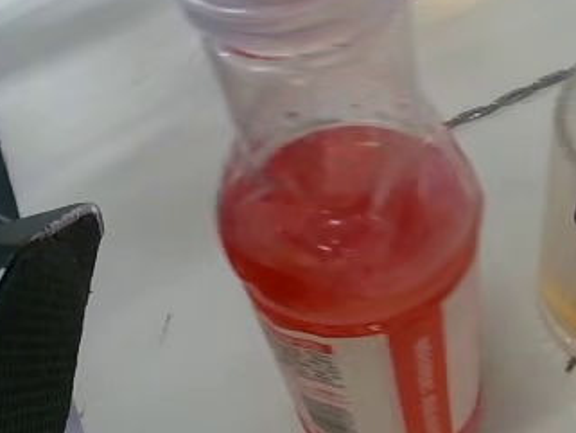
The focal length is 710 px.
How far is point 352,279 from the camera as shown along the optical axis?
14.9 cm

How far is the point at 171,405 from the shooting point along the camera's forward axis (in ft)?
0.872

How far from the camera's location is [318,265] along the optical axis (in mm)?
148

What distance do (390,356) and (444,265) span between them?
1.06 inches

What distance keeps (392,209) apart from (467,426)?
0.109m

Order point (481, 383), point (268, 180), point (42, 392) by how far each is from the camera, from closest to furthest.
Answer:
point (42, 392), point (268, 180), point (481, 383)

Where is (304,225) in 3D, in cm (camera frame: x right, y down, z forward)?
(0.3, 0.2, 14.5)

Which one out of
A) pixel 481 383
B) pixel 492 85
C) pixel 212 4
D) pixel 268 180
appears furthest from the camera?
pixel 492 85

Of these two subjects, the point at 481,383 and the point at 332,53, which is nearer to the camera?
the point at 332,53

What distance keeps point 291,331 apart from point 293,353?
1.2 centimetres

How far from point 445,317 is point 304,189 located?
50 mm

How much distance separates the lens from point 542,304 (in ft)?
0.844

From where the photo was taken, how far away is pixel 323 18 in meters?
0.105

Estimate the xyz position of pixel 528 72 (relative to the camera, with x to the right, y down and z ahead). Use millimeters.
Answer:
(115, -69, 334)

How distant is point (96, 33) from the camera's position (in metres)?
0.425

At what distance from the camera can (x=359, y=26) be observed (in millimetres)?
108

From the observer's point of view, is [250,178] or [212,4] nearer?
[212,4]

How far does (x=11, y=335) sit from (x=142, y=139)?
0.294m

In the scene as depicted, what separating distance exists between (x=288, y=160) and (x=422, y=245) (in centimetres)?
3.5

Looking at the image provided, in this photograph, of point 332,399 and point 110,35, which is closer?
point 332,399

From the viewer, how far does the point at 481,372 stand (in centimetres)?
25.1

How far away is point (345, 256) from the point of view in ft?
0.480

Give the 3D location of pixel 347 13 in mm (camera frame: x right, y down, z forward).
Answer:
(9, -31, 105)
